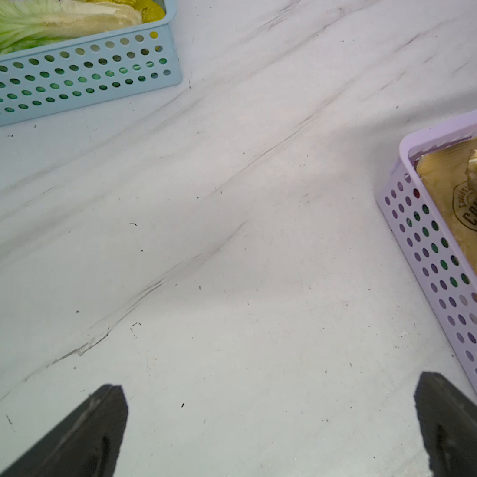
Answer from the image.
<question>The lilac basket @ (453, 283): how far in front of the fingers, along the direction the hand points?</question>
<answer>around 5.2 inches</answer>
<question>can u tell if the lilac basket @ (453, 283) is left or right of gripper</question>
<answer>right</answer>
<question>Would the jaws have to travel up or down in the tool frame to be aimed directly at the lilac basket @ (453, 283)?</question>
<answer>down</answer>
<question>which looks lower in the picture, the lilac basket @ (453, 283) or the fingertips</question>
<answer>the fingertips</answer>
